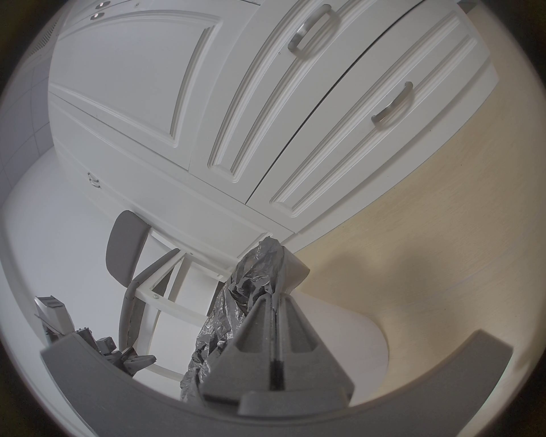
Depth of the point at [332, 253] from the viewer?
That's 38.8 centimetres.
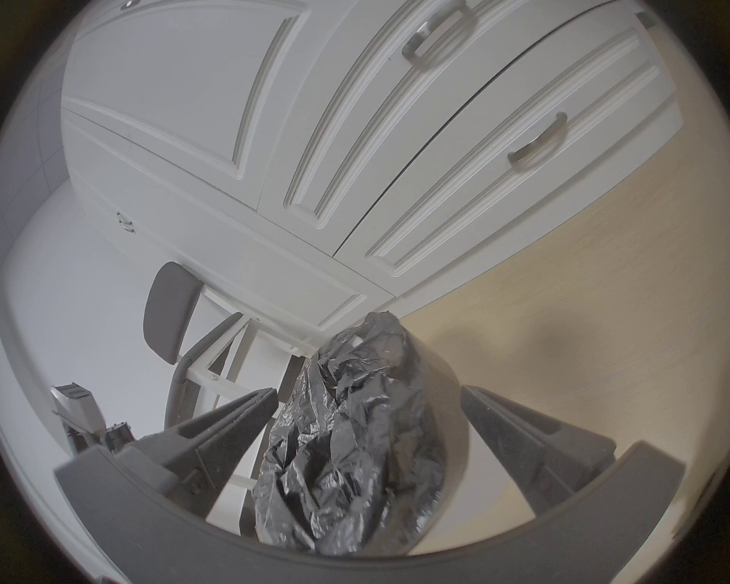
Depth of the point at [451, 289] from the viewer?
That's 42.7 centimetres.
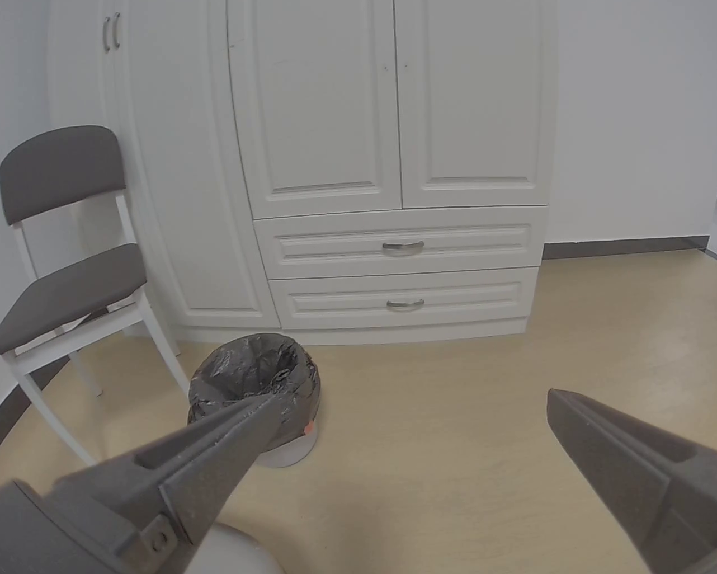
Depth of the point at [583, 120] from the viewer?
That's 90.3 centimetres.
